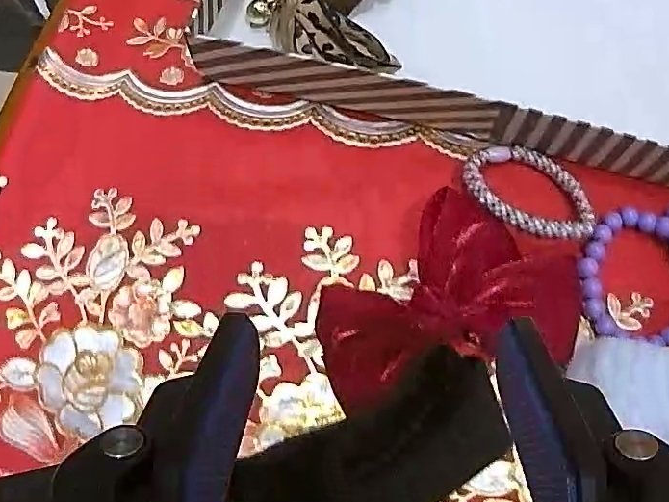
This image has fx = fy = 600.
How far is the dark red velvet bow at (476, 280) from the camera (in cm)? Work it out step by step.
Actual size ≈ 10.6 cm
Endpoints: (317, 320), (574, 257)
Size in the image = √((574 − 317)² + (320 − 257)²) = 265 px
Distance from the camera = focal length × actual size ÷ size in the image = 600 × 10.6 ÷ 265 = 24.0 cm
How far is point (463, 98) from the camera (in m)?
0.244
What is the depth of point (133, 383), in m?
0.223
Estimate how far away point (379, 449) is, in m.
0.183
